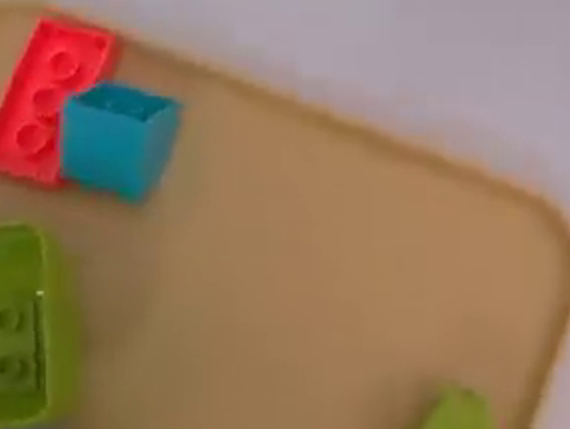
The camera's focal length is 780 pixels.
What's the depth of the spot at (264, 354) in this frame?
28 cm.
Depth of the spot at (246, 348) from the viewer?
28 cm.
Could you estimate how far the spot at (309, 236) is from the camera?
29 cm.
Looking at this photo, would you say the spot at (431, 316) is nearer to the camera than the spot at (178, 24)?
Yes.
